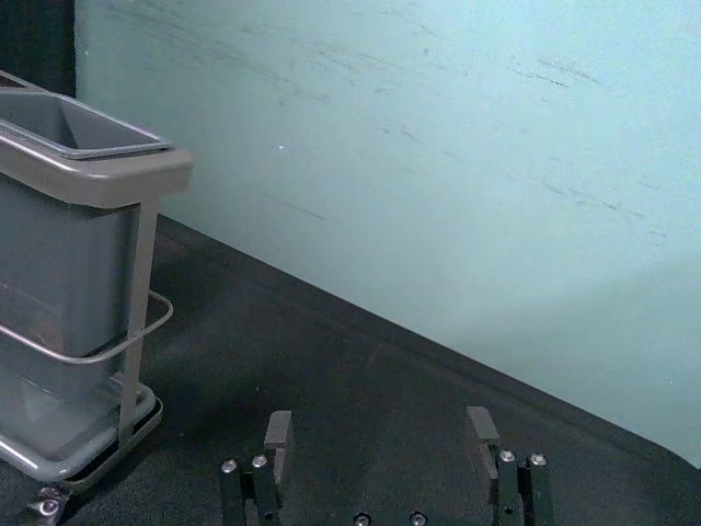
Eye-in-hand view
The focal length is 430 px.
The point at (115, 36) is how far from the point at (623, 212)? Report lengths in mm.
roughly 865 mm
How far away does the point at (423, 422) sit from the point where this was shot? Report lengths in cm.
roughly 32 cm
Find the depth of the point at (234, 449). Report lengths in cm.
roughly 25 cm
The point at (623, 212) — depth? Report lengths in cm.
roughly 59 cm
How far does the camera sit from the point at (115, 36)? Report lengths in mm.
roughly 744 mm
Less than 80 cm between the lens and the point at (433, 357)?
yep
